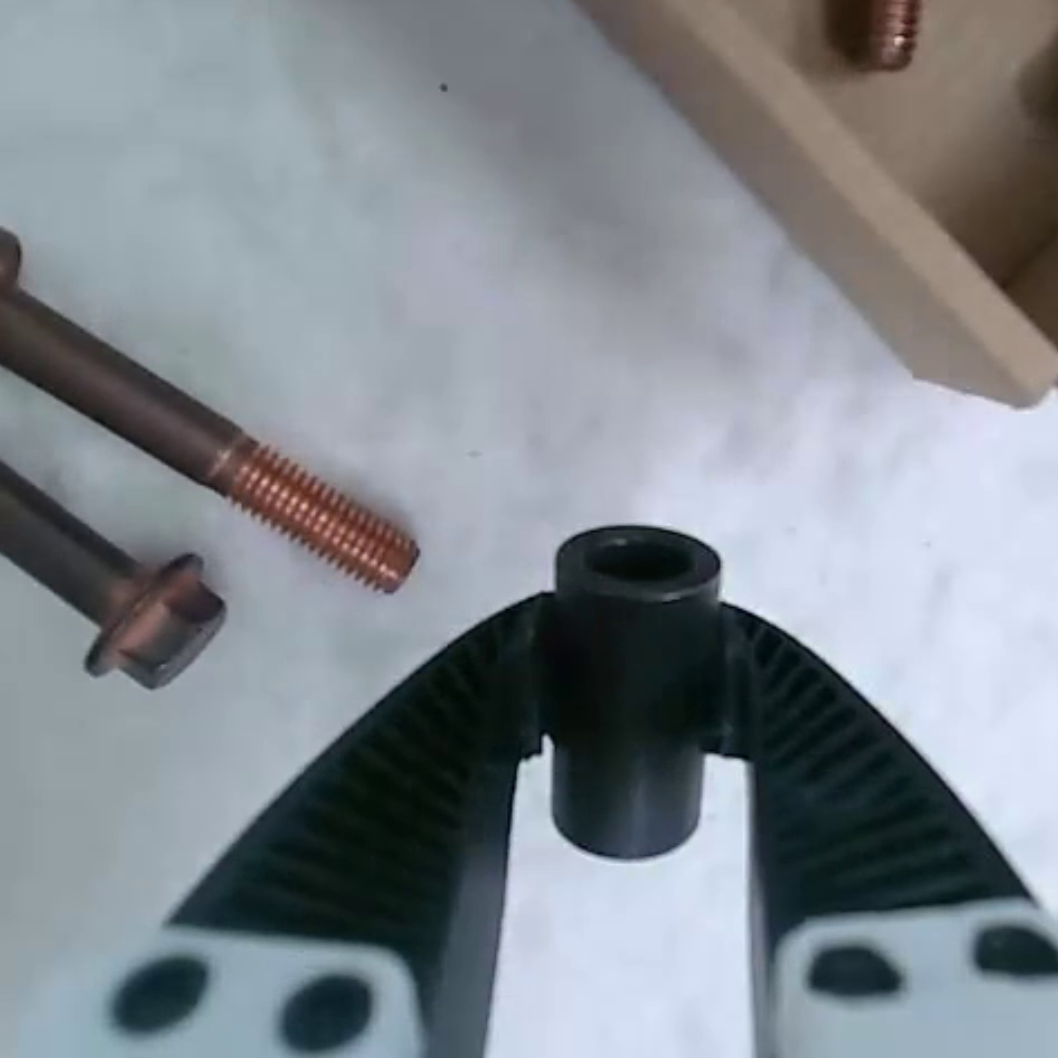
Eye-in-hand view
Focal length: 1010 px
Give me the longest visible dimension of the black sleeve. No need to be exact.
Answer:
4 centimetres
What's the z-distance of the black sleeve from the camera? No need to be exact.
Answer:
11 centimetres
How wide does the black sleeve measure? No need to be exact.
Answer:
2 centimetres
